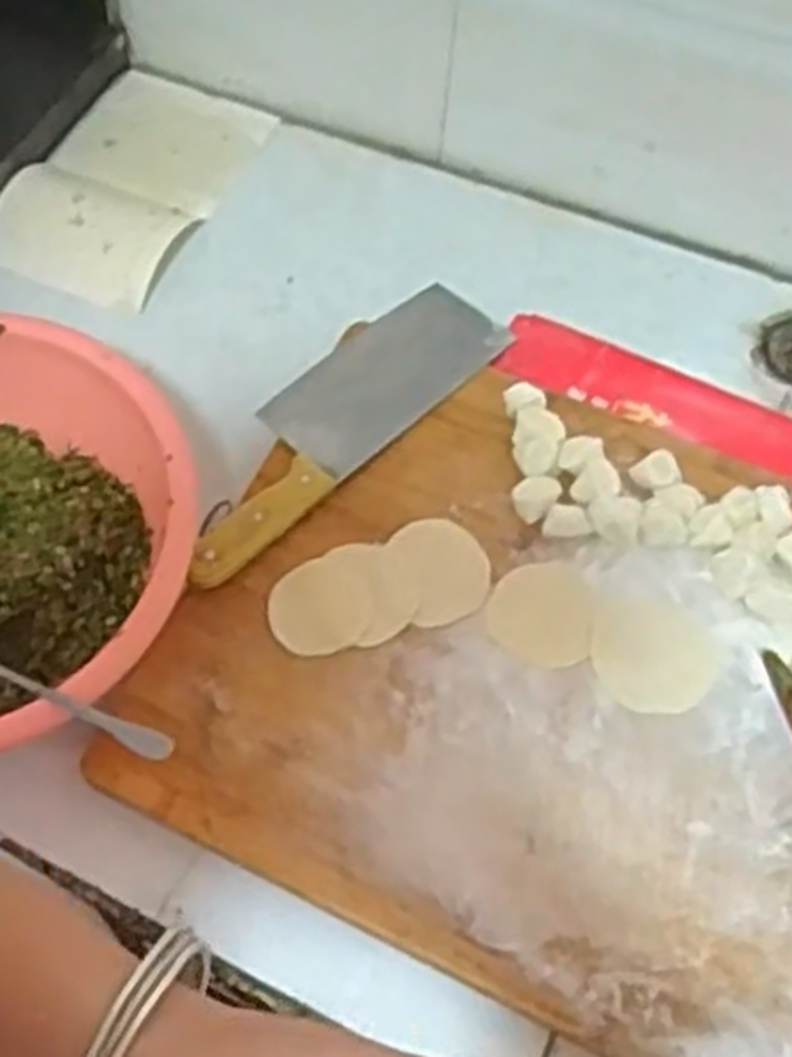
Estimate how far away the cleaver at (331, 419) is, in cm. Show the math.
Edge pixels: (190, 582), (500, 324)
Physical span ≈ 26.2 cm
Span in pixels = √((500 − 190)² + (582 − 324)²) = 403 px
Focal length ≈ 1150 px
Depth = focal length × physical span ÷ span in pixels = 1150 × 26.2 ÷ 403 = 74.8 cm
